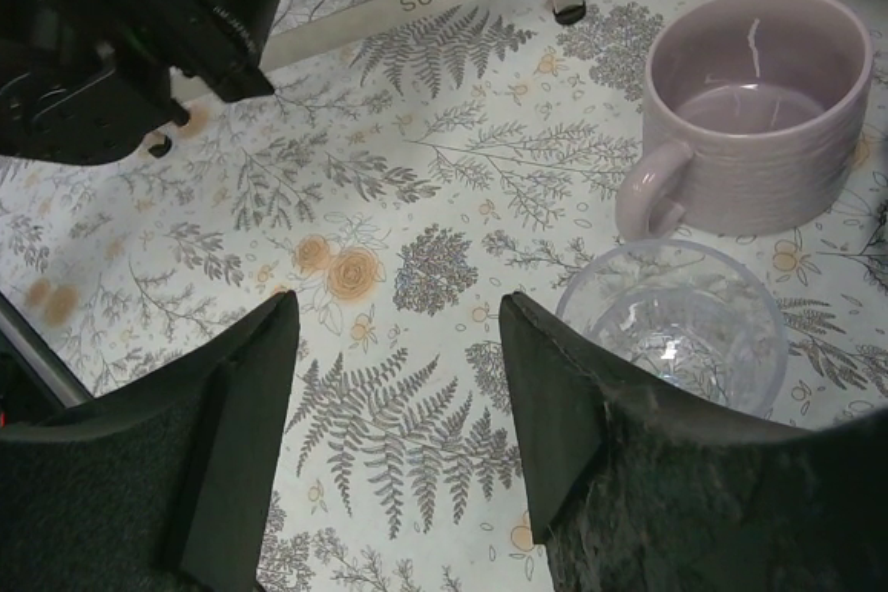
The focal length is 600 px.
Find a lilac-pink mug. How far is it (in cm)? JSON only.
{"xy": [759, 77], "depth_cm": 32.5}
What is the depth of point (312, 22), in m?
0.431
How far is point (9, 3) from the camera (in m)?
0.240
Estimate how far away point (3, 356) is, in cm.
49.8
